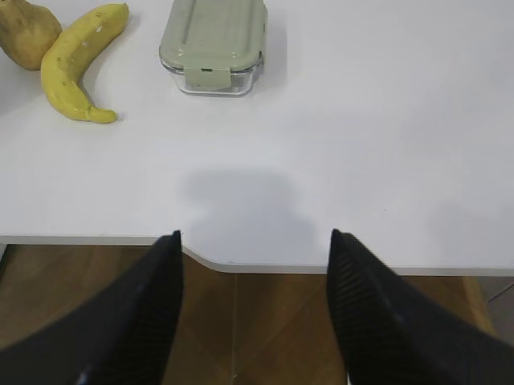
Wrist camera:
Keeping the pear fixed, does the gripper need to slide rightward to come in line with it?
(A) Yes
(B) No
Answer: (B) No
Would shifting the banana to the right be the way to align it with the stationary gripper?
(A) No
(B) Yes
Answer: (B) Yes
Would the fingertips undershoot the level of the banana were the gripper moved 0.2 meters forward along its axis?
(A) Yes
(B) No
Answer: (A) Yes
